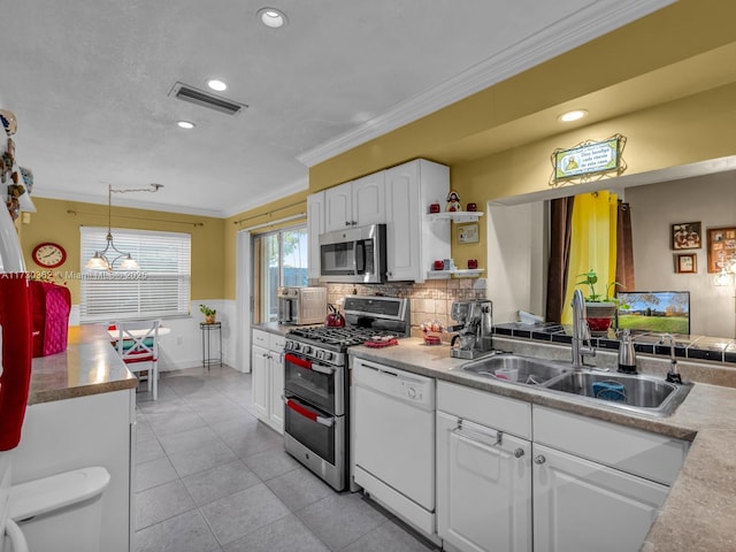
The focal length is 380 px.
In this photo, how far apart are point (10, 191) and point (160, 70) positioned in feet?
3.15

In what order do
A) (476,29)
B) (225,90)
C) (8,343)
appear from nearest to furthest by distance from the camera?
(8,343), (476,29), (225,90)

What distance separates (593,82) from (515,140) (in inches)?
23.2

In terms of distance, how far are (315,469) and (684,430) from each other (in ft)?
7.20

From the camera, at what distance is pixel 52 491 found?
1224 millimetres

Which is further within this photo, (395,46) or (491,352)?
(491,352)

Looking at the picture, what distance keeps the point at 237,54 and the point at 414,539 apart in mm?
2714

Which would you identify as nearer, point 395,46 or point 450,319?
point 395,46

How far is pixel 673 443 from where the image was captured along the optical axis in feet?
4.02

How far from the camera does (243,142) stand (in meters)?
3.18

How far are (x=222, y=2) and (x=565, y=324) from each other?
2681mm

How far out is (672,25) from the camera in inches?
59.6

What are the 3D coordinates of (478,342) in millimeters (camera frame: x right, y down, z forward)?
(670, 399, 2316)

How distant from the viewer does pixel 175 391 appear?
15.6ft

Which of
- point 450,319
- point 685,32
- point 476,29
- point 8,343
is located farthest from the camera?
point 450,319

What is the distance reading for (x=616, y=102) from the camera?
1.82 metres

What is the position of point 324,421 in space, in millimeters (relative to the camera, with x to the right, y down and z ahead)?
(-286, 965, 2547)

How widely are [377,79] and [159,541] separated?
284 cm

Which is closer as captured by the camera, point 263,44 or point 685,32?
point 685,32

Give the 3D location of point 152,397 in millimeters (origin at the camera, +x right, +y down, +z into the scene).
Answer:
(-2524, 1420, 4492)

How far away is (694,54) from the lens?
1464 millimetres

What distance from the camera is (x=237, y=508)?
2363 millimetres

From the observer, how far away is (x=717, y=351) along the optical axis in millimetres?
1649
